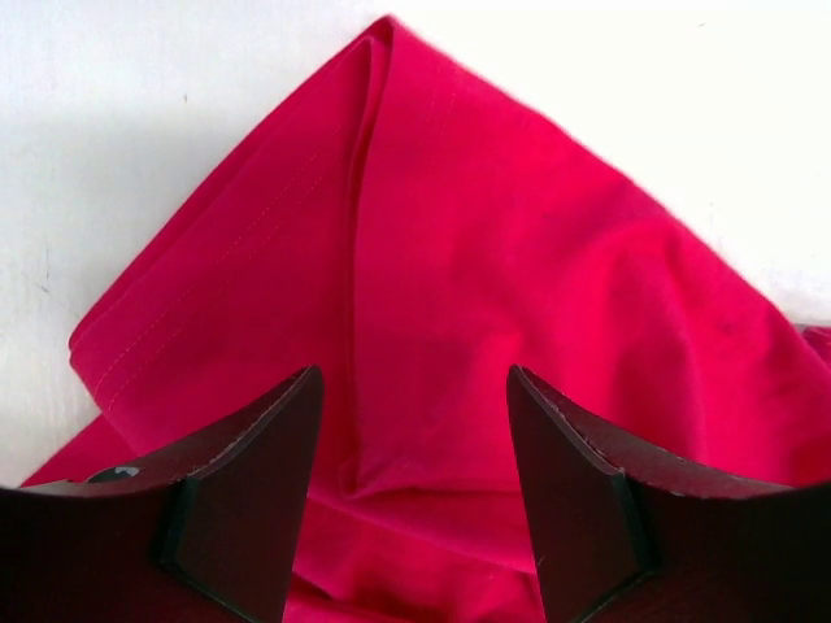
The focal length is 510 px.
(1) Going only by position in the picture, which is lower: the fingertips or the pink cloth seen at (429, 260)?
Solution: the fingertips
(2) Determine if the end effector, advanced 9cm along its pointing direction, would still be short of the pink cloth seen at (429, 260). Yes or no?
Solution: no
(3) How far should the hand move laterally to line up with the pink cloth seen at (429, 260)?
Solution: 0.5cm right
